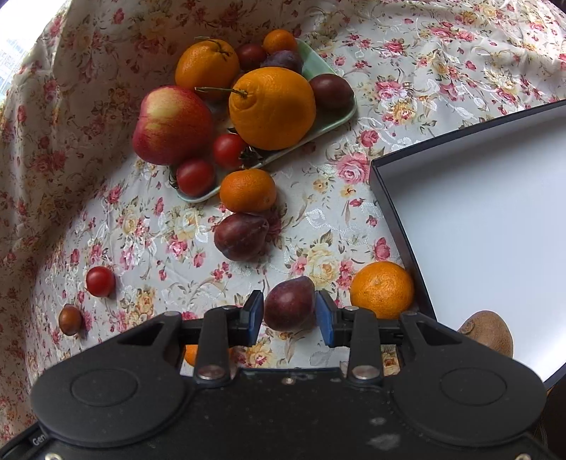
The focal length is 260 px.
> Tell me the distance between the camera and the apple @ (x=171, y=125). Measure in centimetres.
17.5 cm.
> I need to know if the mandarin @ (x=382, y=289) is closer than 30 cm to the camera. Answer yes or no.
Yes.
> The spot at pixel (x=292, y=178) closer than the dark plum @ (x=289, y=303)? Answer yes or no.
No.
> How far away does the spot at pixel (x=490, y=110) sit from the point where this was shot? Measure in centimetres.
17.7 cm.
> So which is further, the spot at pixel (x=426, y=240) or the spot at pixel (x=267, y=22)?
The spot at pixel (x=267, y=22).
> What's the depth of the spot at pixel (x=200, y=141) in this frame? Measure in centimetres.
20.0 cm.
